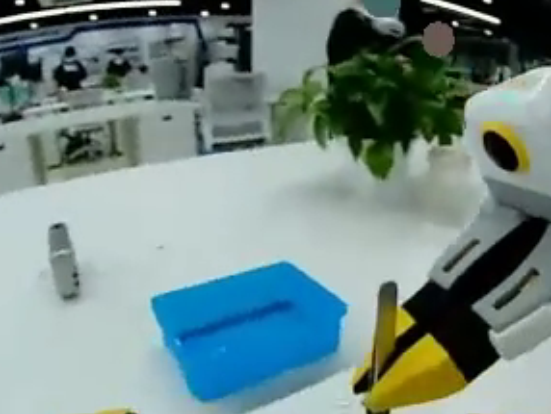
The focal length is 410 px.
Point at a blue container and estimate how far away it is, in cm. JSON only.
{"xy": [251, 326], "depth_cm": 43.7}
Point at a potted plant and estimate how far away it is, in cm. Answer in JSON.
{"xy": [384, 101], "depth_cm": 68.1}
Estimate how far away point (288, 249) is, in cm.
62.4
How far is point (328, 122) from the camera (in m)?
0.791
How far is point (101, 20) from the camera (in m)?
4.542
